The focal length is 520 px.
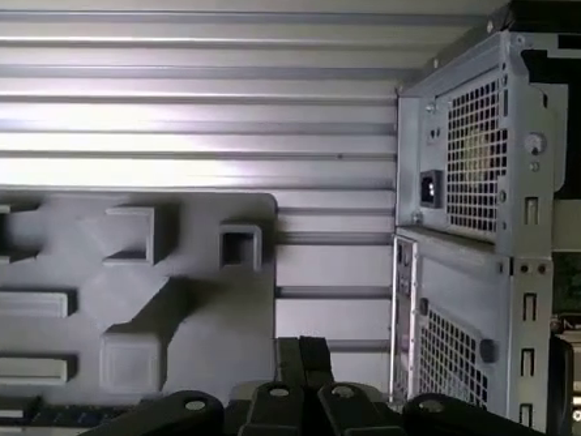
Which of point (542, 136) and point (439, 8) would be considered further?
point (439, 8)

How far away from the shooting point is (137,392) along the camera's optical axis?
0.23 m

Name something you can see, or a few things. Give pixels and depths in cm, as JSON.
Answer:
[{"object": "grey fixture plate", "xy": [218, 311], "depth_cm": 36.8}, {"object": "open computer case", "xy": [479, 141], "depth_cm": 26.2}]

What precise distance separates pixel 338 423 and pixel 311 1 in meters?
0.32

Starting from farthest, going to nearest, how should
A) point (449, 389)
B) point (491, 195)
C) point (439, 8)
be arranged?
point (439, 8), point (449, 389), point (491, 195)

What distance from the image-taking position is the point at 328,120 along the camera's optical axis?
370 millimetres

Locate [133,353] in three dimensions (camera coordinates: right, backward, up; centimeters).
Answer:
(-7.0, -22.7, -6.0)

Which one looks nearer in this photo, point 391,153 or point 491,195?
point 491,195

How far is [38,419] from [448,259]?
292 millimetres

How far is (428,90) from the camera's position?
33.0 centimetres

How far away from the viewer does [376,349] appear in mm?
383

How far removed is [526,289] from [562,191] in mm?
42

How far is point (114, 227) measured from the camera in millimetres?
358

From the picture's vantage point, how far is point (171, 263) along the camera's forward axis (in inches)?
14.30

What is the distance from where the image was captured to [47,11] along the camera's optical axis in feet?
1.16

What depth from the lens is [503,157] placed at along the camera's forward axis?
21.9cm

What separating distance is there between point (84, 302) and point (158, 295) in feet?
0.28

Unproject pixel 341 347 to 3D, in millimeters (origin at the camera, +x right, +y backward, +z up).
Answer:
(36, -381, -94)
